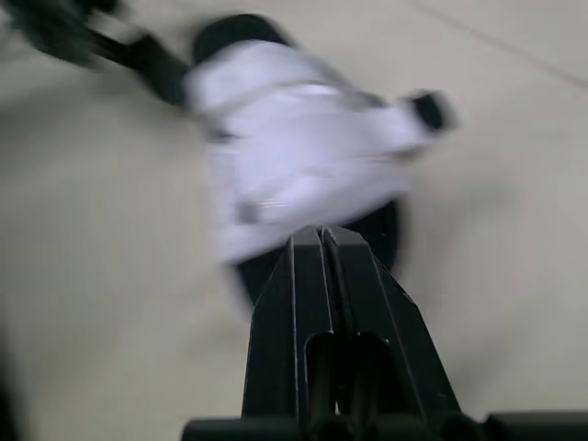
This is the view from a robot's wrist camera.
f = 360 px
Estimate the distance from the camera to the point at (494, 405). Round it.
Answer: about 6 in
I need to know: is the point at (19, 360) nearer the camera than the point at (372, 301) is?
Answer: no
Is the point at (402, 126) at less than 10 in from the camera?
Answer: yes
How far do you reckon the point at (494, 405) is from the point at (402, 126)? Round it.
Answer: about 5 in
